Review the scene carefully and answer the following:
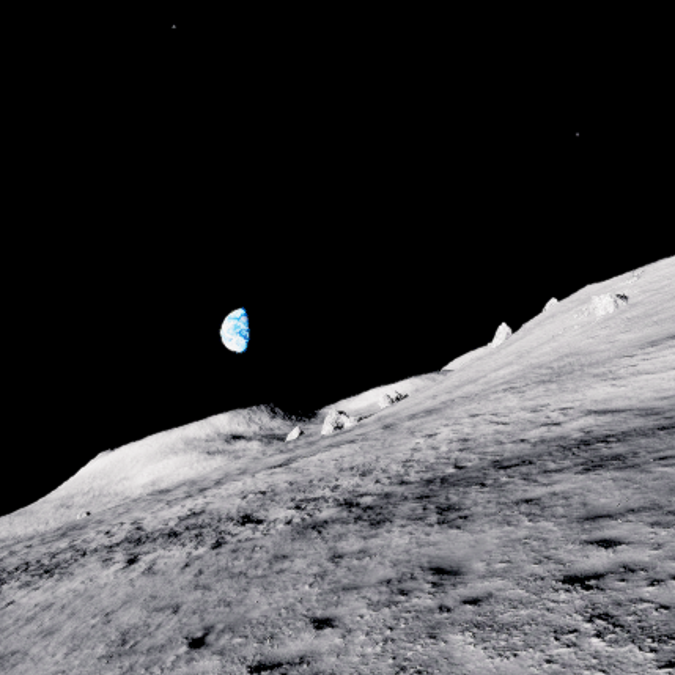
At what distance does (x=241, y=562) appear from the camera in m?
13.1

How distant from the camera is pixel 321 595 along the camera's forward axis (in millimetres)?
8403

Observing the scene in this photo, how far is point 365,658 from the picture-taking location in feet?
18.7

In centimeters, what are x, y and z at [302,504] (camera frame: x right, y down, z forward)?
(-123, 655, 1966)

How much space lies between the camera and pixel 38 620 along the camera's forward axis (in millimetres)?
14459

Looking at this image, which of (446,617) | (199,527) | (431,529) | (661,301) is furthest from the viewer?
(661,301)

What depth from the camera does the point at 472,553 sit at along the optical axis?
7.87m

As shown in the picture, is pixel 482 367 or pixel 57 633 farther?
pixel 482 367

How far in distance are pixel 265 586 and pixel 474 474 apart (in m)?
6.82

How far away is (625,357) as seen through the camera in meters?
27.1

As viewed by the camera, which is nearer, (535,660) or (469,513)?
(535,660)

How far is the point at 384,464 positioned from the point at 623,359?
15.2 metres

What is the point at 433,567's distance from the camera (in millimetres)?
7859

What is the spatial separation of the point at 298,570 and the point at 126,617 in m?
4.11

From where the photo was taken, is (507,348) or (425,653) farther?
(507,348)

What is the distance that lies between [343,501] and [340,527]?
4.08 m

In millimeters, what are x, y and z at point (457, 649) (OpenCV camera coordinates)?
(1294, 3338, 5181)

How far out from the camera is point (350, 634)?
21.3 feet

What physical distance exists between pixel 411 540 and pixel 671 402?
1044 cm

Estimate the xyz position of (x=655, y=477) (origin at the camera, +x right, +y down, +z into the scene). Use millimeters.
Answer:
(5720, 2543, 8395)

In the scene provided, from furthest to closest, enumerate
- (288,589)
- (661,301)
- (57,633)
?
(661,301) > (57,633) > (288,589)

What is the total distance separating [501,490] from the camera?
446 inches

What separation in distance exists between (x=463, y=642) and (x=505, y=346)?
6585cm
